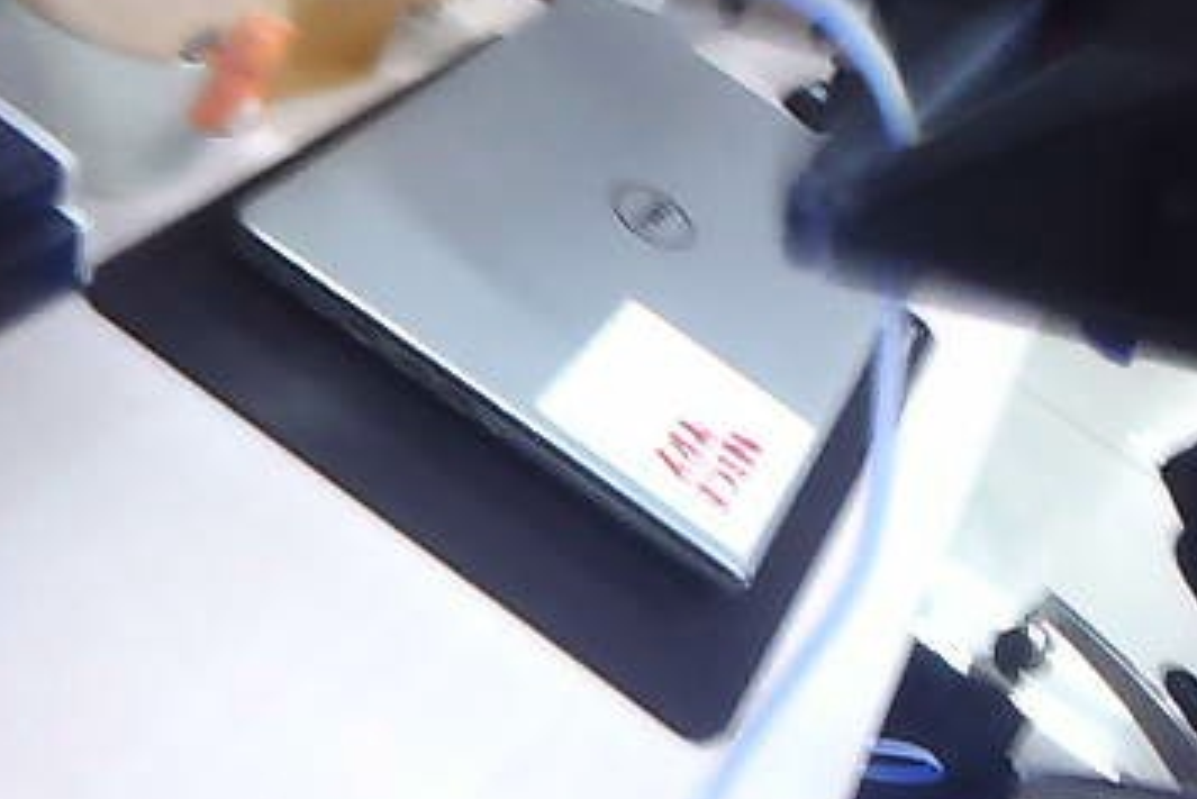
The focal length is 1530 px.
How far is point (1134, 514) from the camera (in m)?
2.166
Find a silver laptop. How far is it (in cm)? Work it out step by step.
Pixel: (547, 230)
Edges: (401, 103), (845, 404)
Span in the image = √((845 - 401)² + (404 - 103)²) = 536 px
True span ≈ 23.0 cm
Distance from the camera = focal length × true span / span in the image = 1530 × 23.0 / 536 = 65.7 cm
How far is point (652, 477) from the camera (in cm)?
55.9
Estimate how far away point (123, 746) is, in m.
0.410
